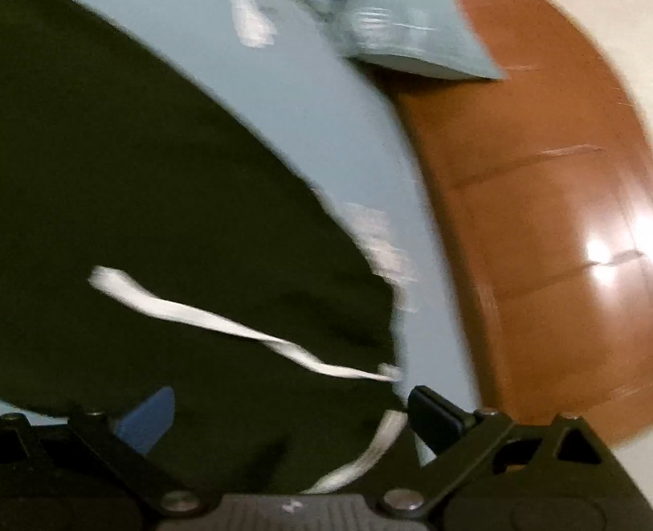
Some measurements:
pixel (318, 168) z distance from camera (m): 0.420
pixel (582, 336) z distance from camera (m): 0.638
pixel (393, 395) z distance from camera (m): 0.320
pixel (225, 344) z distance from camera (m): 0.207
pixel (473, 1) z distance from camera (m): 0.880
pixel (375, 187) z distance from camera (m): 0.563
